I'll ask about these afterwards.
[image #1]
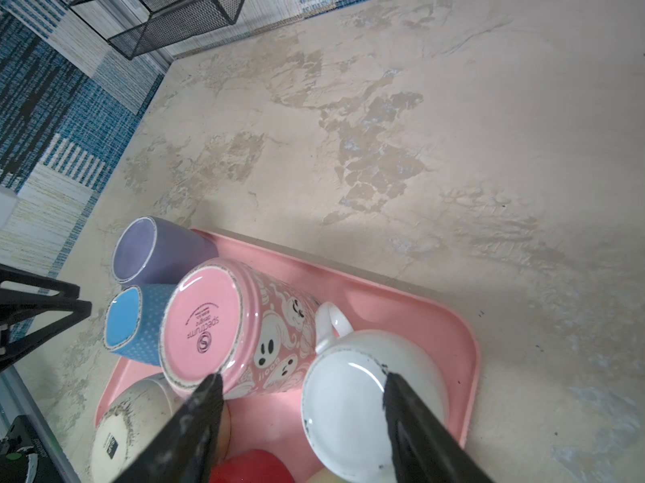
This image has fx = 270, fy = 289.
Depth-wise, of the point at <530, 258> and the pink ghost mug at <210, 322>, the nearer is the pink ghost mug at <210, 322>.
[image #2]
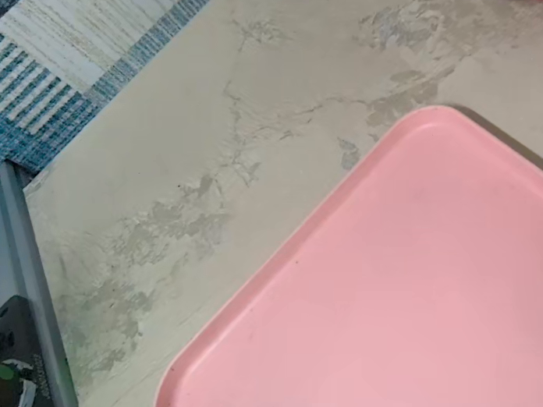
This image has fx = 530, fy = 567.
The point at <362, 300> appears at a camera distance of 12.6 inches.
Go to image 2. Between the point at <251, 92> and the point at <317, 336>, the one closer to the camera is the point at <317, 336>.
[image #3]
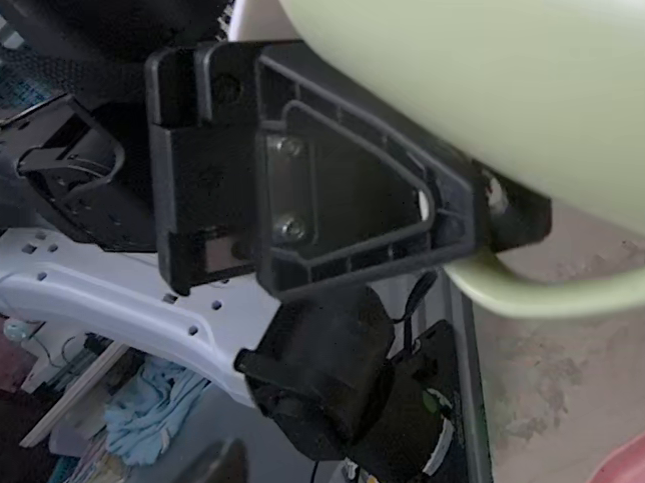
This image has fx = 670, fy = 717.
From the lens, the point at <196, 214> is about 8.0 inches away.
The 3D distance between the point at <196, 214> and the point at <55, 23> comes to 3.6 inches.
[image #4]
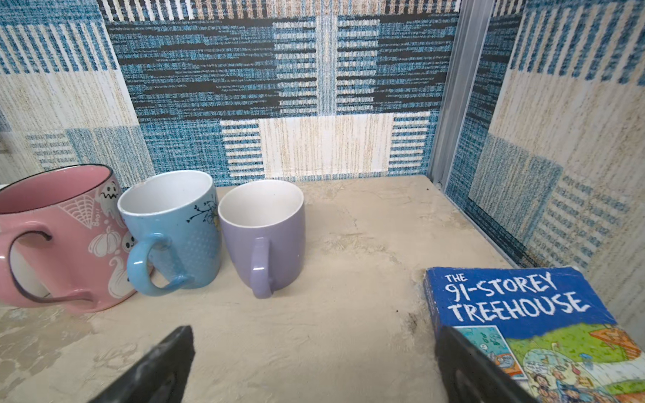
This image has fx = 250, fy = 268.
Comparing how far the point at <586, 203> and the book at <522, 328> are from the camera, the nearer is the book at <522, 328>.
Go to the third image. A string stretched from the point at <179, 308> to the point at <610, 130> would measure 15.1 inches.
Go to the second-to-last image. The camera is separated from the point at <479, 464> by 18.5 inches.
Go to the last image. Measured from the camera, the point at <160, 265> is 9.3 inches away.
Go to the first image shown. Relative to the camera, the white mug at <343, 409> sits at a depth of 5.3 inches.
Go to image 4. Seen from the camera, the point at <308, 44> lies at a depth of 16.2 inches.
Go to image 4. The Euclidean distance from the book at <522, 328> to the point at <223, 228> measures 10.4 inches.
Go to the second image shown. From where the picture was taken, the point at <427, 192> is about 12.7 inches away.
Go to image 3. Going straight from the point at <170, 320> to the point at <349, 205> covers 11.3 inches.
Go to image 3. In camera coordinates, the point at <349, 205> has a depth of 7.2 inches.
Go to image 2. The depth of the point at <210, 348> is 14.8 inches.
